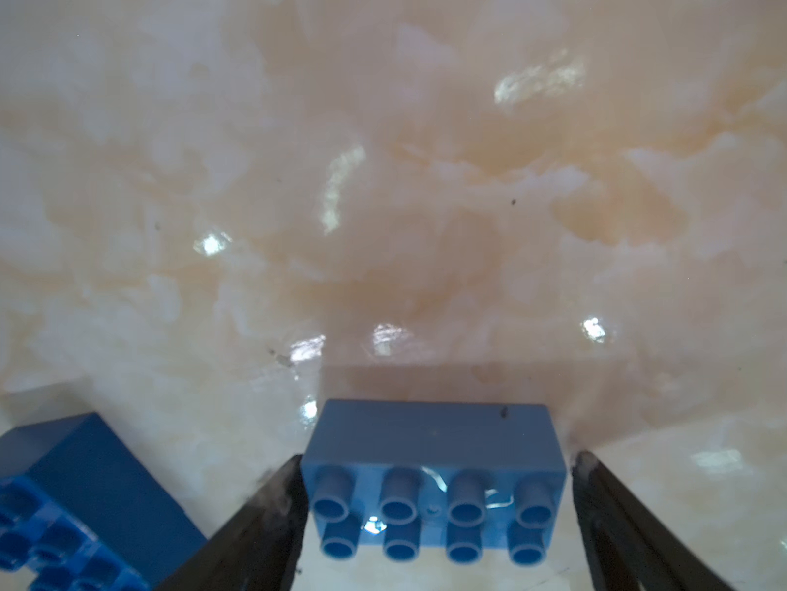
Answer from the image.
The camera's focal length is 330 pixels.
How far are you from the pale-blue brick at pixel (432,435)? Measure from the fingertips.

About 0.019 m

